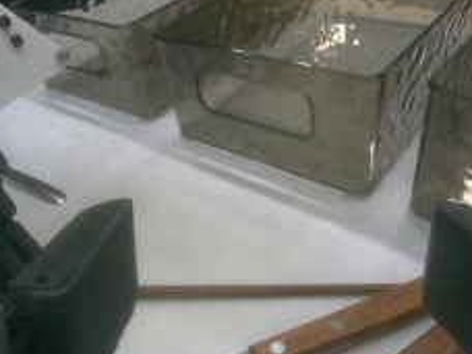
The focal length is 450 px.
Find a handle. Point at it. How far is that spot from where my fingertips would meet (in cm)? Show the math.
Where the fingertips would meet: pixel (275, 223), depth: about 11.2 cm
Handle: pixel (394, 307), depth: about 19.2 cm
Forward = object depth - fingertip depth = 19.2 - 11.2 = 8.0 cm
Right of the fingertips: about 5.7 cm
Down from the fingertips: about 4.1 cm
Distance = sqrt(forward^2 + right^2 + down^2) = sqrt(8.0^2 + 5.7^2 + 4.1^2) = 10.6 cm
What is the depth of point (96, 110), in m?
0.378
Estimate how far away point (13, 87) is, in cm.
15.8
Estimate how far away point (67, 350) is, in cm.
6.8
